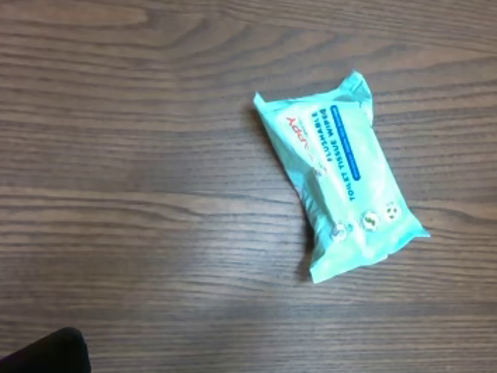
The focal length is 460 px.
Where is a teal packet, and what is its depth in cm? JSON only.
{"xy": [319, 124], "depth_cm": 28.6}
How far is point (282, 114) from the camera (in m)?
0.282
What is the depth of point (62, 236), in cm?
27.2
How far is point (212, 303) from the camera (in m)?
0.288
